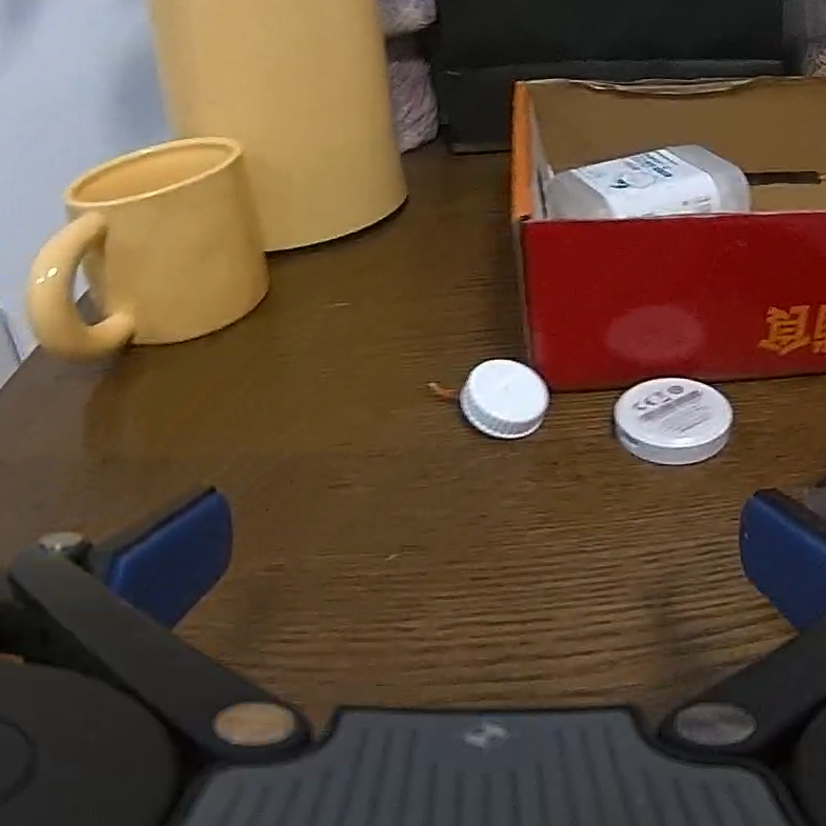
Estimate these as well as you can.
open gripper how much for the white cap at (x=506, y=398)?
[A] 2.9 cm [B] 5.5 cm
[A]

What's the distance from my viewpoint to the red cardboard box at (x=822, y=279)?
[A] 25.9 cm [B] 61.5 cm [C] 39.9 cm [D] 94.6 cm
[A]

